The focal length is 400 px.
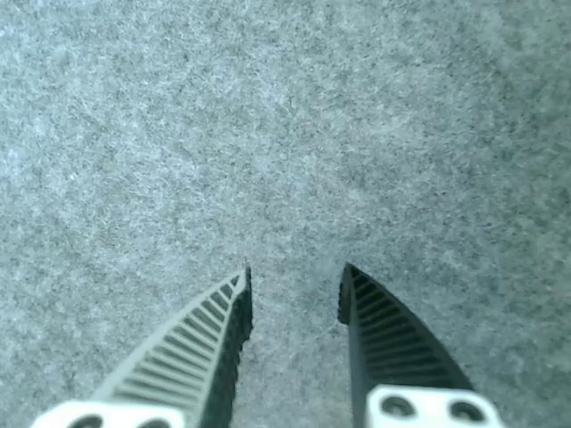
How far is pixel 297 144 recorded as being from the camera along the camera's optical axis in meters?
0.155

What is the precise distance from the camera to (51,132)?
0.164 m

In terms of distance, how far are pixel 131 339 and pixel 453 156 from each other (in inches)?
5.75

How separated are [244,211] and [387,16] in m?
0.090

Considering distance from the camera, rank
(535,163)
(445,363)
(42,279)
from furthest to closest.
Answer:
(42,279)
(535,163)
(445,363)

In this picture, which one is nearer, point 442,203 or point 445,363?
point 445,363

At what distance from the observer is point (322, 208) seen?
15.6 cm

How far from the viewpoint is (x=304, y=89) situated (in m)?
0.154

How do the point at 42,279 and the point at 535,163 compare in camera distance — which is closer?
the point at 535,163

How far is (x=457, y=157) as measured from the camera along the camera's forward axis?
150 mm

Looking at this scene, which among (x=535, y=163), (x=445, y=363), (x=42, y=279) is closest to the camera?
(x=445, y=363)

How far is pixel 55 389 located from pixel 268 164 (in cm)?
13.0

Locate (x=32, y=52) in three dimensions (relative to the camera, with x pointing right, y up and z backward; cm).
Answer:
(-10.1, 6.6, -16.3)

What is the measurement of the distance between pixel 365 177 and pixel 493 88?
5.6 cm

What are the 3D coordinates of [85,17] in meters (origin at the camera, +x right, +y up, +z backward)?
(-0.079, 0.078, -0.160)

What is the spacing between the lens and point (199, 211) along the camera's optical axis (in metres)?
0.160

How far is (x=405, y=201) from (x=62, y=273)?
0.463 feet

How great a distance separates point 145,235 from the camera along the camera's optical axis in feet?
0.534

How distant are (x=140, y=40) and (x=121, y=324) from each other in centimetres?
11.4

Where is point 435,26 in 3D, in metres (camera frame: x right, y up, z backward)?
(0.056, 0.069, -0.148)

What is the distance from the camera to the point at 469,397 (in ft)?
0.226

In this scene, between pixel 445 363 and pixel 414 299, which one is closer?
pixel 445 363

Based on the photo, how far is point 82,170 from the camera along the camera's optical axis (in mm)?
164
